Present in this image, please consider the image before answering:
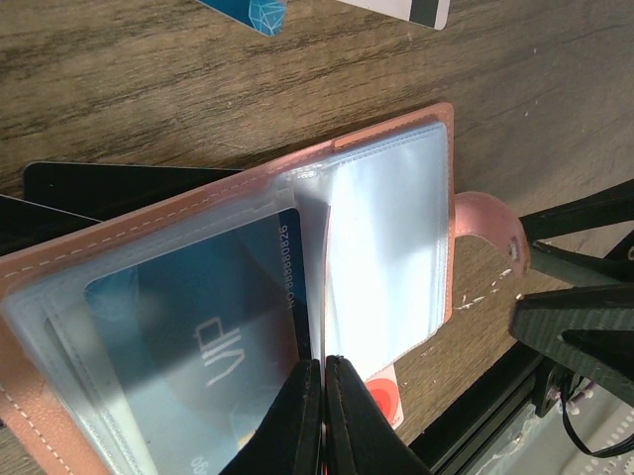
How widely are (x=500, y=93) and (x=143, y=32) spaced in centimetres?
14.4

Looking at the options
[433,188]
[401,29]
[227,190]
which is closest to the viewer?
[227,190]

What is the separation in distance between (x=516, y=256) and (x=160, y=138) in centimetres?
14.0

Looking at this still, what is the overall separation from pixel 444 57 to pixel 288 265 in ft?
0.311

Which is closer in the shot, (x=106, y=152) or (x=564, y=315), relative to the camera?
(x=106, y=152)

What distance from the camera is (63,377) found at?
82 millimetres

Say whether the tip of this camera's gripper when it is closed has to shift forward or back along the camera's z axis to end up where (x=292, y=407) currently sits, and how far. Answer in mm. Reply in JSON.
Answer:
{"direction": "back", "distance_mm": 28}

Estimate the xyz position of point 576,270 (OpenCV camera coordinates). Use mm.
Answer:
(111, 13, 167)

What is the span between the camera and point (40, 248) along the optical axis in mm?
78

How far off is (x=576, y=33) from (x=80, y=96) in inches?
8.49

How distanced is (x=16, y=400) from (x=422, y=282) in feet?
0.447

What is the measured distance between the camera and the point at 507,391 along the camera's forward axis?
0.981 ft

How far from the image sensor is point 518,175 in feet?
0.654

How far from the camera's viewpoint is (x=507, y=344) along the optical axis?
0.273m

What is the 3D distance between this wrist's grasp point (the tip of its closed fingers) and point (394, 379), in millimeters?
109

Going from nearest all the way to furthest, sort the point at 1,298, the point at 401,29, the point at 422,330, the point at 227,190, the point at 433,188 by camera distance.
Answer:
the point at 1,298 → the point at 227,190 → the point at 401,29 → the point at 433,188 → the point at 422,330

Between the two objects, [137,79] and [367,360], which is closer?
[137,79]

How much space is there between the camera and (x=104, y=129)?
0.083 metres

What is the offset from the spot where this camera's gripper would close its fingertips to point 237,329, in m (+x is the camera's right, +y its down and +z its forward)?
(-0.023, -0.011, 0.009)

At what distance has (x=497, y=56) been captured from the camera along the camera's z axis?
15.6 centimetres

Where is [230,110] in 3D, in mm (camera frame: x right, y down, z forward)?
(-23, -33, 98)

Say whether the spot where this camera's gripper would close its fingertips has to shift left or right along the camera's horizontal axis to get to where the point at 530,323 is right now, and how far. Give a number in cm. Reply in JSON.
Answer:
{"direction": "right", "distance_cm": 6.8}

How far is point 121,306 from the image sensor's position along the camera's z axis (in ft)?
0.273

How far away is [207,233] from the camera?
0.297 feet

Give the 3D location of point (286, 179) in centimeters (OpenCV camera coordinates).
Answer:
(-0.9, -1.7, 10.8)

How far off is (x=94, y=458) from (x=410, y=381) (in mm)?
150
